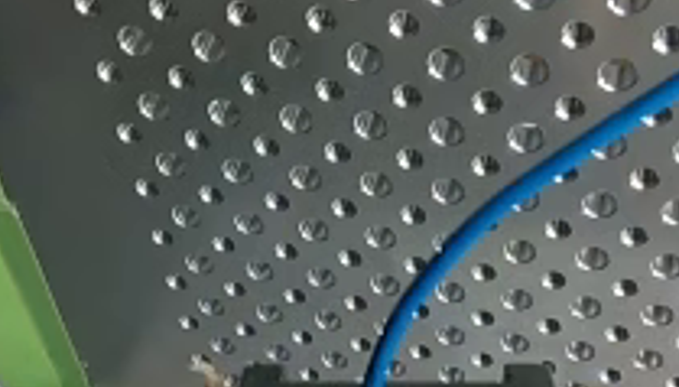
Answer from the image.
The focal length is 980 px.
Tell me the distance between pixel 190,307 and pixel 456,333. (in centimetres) About 9.0 centimetres.
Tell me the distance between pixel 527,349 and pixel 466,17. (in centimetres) About 11.8 centimetres.
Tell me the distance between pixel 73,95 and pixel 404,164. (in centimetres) About 9.4 centimetres.
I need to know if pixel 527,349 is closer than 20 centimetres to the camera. No.
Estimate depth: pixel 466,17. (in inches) It's 9.1 inches away.
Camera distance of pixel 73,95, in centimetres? Approximately 27.8 centimetres.
